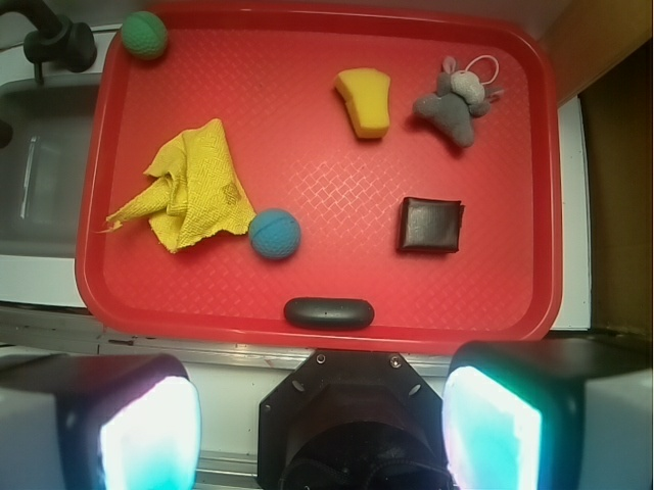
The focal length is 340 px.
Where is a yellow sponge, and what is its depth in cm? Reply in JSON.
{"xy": [365, 99], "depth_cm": 28.1}
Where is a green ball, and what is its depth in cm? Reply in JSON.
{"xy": [143, 34], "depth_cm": 28.4}
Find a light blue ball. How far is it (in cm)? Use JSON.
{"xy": [275, 235], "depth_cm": 25.4}
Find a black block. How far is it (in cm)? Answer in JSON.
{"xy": [430, 224], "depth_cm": 26.6}
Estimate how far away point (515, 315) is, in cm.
27.5
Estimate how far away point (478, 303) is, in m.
0.28
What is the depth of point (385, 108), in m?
0.28
